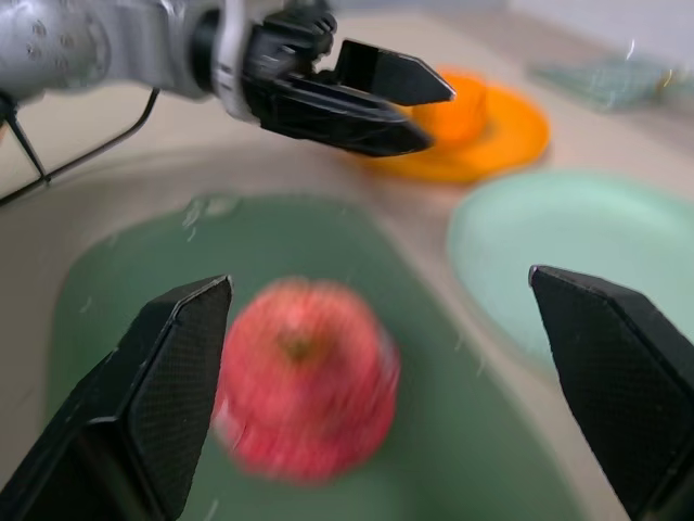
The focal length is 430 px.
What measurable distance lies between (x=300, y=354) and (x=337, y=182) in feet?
0.72

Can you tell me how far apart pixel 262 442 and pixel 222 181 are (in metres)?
0.24

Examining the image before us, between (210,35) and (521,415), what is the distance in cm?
25.5

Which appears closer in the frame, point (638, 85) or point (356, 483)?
point (356, 483)

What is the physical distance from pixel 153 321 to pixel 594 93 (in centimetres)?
55.0

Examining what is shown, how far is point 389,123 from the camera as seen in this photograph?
21.5 centimetres

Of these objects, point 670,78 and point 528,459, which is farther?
point 670,78

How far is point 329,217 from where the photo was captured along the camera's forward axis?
31.8 cm

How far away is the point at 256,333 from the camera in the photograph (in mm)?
164

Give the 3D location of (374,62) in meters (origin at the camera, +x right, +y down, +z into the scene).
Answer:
(0.021, -0.125, 0.270)

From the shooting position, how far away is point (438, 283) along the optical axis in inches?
10.71

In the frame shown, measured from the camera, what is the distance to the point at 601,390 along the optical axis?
74mm

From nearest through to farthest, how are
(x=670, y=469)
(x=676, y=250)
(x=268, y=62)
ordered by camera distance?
(x=670, y=469) → (x=268, y=62) → (x=676, y=250)

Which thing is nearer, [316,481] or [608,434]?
[608,434]

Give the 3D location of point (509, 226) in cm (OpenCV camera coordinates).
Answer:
(12.2, -2.4, 31.1)

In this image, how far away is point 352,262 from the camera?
28.3cm

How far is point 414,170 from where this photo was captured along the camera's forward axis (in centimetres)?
35.1

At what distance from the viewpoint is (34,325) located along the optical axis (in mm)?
245

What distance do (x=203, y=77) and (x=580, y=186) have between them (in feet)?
0.92

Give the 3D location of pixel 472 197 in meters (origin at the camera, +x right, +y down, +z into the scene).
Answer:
(0.100, -0.048, 0.327)

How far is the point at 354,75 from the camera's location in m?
0.28

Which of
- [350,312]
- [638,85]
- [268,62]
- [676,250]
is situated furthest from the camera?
[638,85]

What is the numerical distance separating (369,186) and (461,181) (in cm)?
7.7
